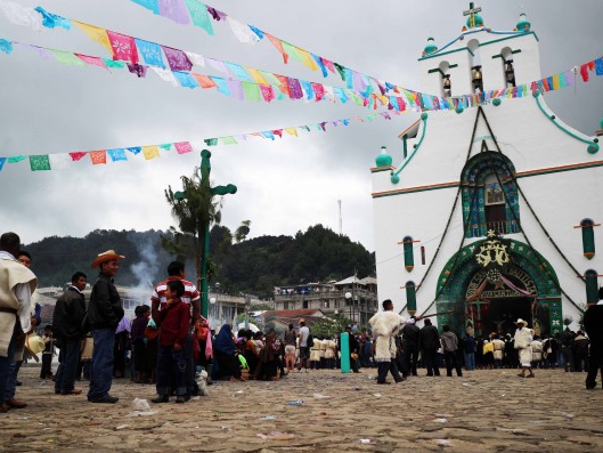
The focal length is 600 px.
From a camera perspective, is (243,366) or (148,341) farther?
(243,366)

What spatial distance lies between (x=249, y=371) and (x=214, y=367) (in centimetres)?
111

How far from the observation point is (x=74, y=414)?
594 centimetres

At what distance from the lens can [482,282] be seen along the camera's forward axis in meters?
27.2

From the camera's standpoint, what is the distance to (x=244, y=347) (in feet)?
48.8

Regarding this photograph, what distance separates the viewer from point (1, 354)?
5.82 meters

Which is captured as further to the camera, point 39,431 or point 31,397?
point 31,397

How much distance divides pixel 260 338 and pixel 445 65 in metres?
19.5

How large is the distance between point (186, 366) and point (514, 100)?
24672 mm

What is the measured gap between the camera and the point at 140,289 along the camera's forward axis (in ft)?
182

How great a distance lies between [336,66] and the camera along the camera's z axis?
10730 millimetres

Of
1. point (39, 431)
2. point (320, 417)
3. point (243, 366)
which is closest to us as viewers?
point (39, 431)

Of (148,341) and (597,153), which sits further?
(597,153)

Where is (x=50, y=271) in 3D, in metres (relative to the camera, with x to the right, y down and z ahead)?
(-25.73, 4.56, 61.35)

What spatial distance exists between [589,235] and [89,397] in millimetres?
23445

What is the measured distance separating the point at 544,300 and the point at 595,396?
19098mm

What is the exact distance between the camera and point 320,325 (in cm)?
4893

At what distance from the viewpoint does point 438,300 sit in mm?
27768

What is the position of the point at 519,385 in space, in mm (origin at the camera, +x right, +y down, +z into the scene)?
(3994, 2907, 10978)

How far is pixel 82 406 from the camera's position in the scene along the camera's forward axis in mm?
6730

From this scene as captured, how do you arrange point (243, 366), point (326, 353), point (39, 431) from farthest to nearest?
point (326, 353) → point (243, 366) → point (39, 431)

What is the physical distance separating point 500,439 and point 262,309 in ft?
216

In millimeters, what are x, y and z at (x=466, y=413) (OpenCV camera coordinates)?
(1627, 1841, 5890)
